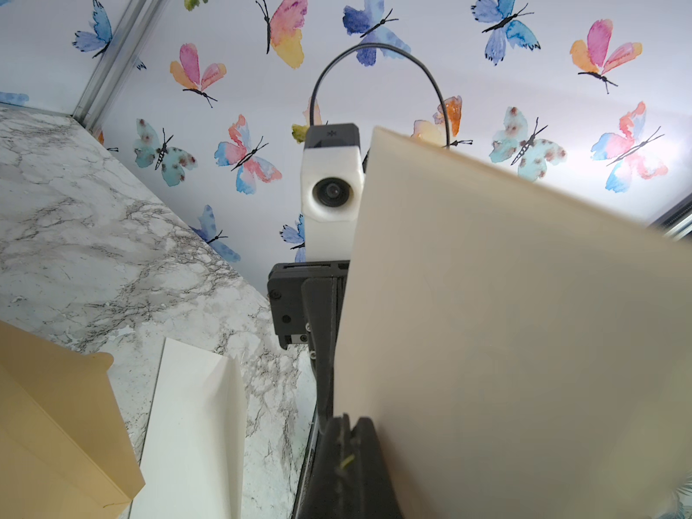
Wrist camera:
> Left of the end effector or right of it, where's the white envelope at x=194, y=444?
Left!
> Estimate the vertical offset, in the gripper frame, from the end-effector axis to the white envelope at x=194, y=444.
The gripper should go 259 mm down.
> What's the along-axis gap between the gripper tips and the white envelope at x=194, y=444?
That'd be 164 mm.
